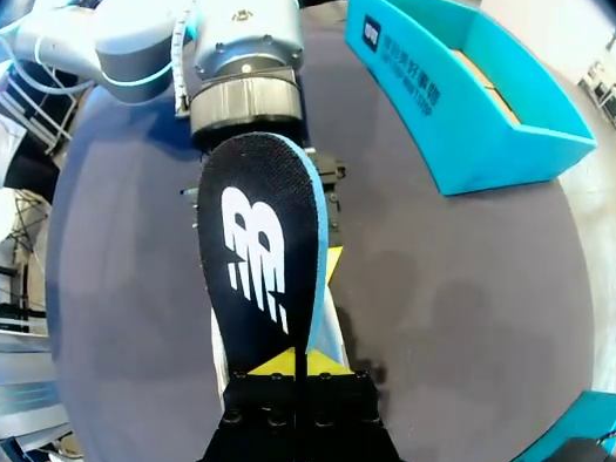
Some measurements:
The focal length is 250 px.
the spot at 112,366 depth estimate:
21 cm
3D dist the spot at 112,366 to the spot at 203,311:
17 cm
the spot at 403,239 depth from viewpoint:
25 cm
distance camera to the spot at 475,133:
18 cm
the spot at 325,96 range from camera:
32 cm
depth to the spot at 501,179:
24 cm
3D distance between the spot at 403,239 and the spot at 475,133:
14 cm
